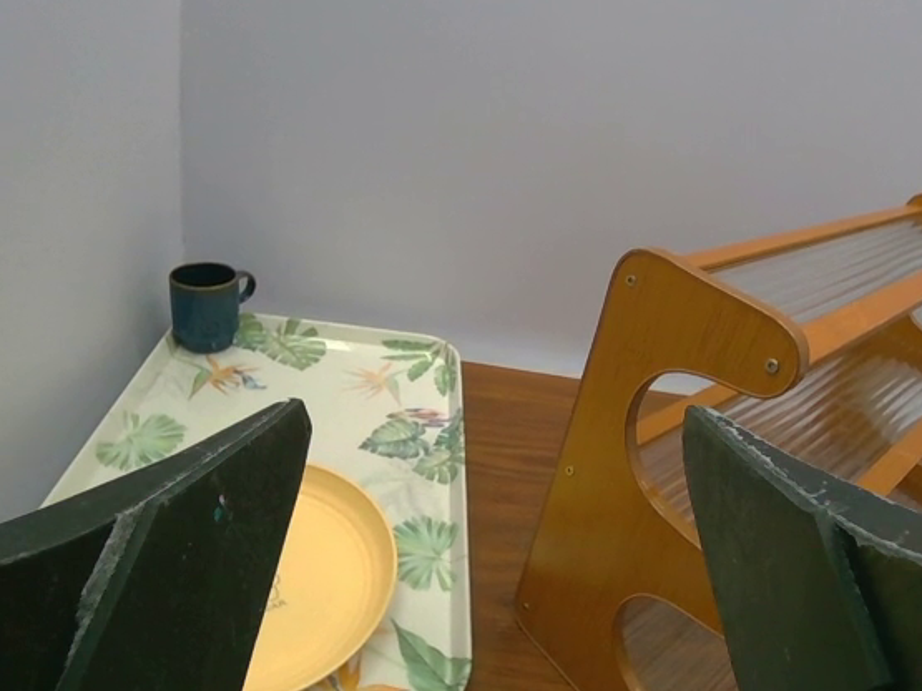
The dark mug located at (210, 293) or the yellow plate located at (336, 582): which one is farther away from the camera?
I'd go with the dark mug.
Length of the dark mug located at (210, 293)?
That's around 9.2 centimetres.
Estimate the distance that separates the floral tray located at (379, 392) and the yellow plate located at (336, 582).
approx 23.7 centimetres
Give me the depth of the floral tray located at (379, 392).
It's roughly 67.0 centimetres from the lens.
